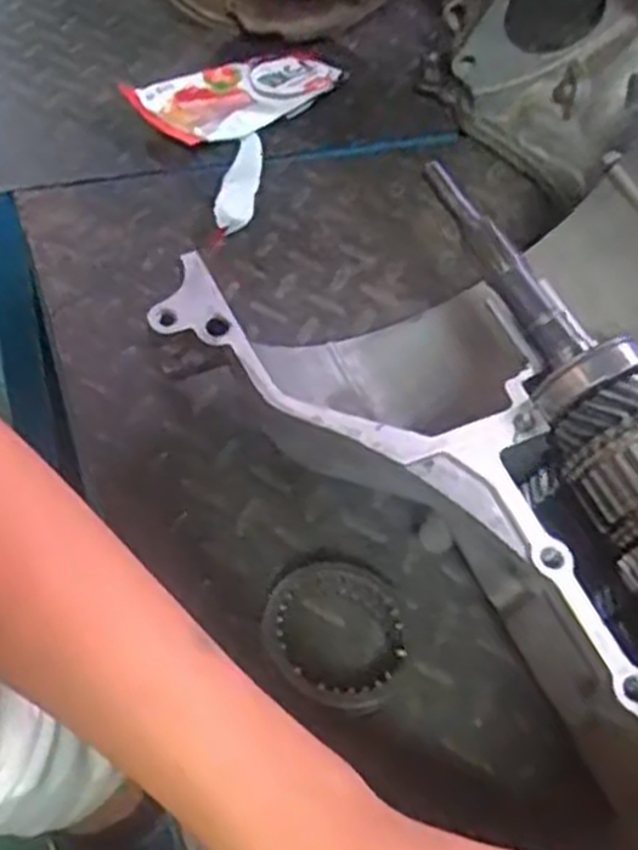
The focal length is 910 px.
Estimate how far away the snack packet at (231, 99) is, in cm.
69.0
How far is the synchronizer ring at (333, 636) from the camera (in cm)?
42.4
